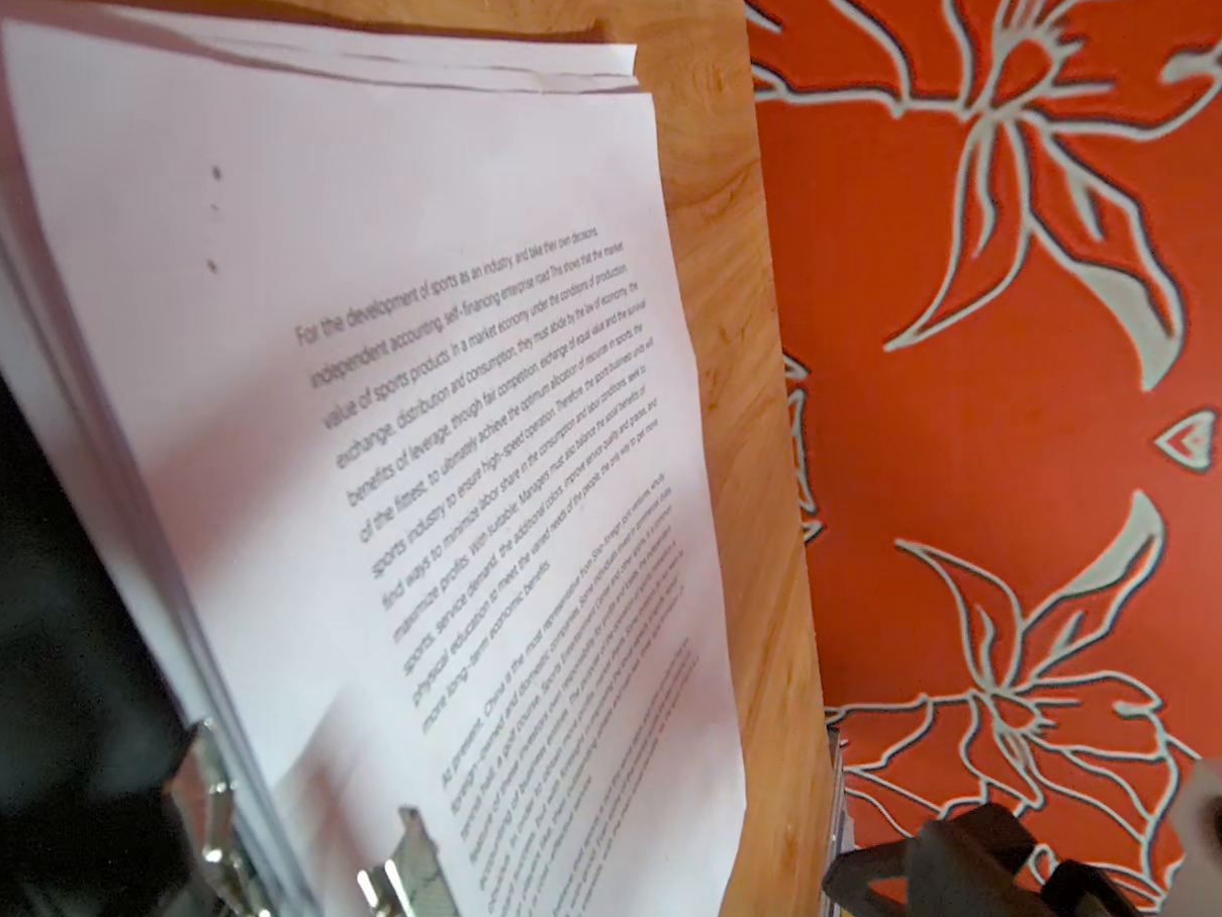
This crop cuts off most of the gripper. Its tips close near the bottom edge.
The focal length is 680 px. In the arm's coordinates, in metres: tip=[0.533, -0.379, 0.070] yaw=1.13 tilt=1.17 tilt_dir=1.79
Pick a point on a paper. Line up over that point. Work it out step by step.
Paper: at (371, 286)
Going straight down, the gripper lands at: (355, 814)
Gap right in the image: about -0.001 m
Gap up in the image: about 0.086 m
Image right, in the arm's axes = (cos(yaw), sin(yaw)) = (cos(1.13), sin(1.13)) = (0.427, 0.904)
Image up, in the arm's axes = (-sin(yaw), cos(yaw)) = (-0.904, 0.427)
Move = gap right * image right + gap up * image up = -0.001 * (0.427, 0.904) + 0.086 * (-0.904, 0.427) = (-0.078, 0.036) m
New position = tip + move = (0.533, -0.379) + (-0.078, 0.036) = (0.455, -0.343) m
Length of the move = sqrt((-0.078)^2 + 0.036^2) = 0.086 m
Already lined up (within 0.02 m)? 0.086 >= 0.02, so no
